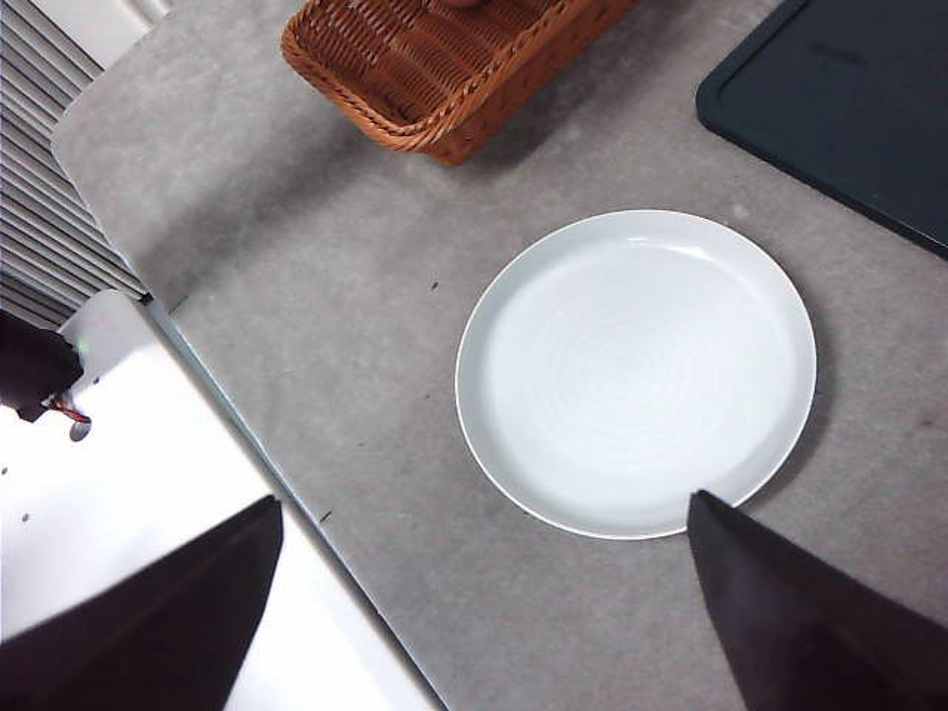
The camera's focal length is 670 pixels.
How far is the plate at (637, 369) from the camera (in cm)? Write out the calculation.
Physical size ≈ 18.7 cm
Edges: (471, 450), (799, 295)
Size in the image = √((799 − 471)² + (450 − 295)²) = 363 px
Depth = focal length × physical size / size in the image = 670 × 18.7 / 363 = 34.5 cm
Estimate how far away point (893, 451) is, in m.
0.308
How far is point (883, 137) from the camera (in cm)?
36.5
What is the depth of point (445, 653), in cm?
34.2
